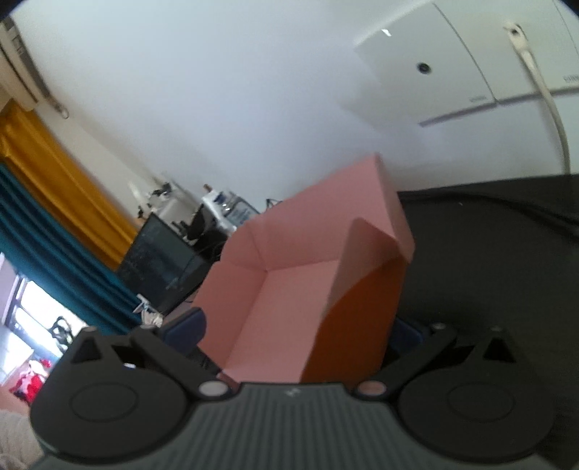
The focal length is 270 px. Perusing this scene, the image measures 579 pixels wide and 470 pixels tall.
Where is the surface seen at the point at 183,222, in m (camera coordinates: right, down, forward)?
(-0.395, -0.087, 0.930)

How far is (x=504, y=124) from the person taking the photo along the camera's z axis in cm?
14.6

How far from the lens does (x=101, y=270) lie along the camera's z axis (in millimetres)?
1208

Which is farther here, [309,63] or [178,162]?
[178,162]

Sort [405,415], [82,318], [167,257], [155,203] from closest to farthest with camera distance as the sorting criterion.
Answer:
[405,415]
[167,257]
[155,203]
[82,318]

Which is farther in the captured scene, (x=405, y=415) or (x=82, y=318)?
(x=82, y=318)

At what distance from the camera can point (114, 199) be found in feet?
4.383

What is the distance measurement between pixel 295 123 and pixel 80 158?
1575 mm

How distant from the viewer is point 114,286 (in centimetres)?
126.2

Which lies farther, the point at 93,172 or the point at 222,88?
the point at 93,172

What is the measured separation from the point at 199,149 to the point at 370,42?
49.6 centimetres

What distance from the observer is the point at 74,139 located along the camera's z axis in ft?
3.729

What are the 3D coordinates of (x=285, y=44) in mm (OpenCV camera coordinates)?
(-5, -200, 211)

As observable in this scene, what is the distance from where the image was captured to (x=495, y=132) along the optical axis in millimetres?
159

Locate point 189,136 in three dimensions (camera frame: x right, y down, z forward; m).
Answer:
(-0.226, -0.247, 0.535)

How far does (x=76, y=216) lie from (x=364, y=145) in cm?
160.7

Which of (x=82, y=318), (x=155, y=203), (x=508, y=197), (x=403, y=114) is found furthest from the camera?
(x=82, y=318)

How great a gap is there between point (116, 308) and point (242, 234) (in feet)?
4.629

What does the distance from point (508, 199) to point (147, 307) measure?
109.8 centimetres

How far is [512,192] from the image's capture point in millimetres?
160

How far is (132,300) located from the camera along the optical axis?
131.8cm

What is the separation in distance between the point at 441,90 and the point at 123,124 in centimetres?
91.7

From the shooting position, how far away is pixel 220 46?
25.0 cm
